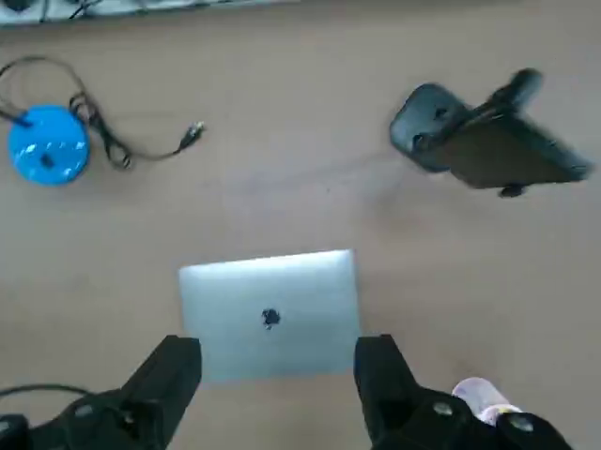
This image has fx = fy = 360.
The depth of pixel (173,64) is 0.62 m.
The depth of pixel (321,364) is 0.63 m.
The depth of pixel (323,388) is 0.64 m.
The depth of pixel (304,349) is 0.63 m.
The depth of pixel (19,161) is 0.63 m.
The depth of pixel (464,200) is 0.62 m.
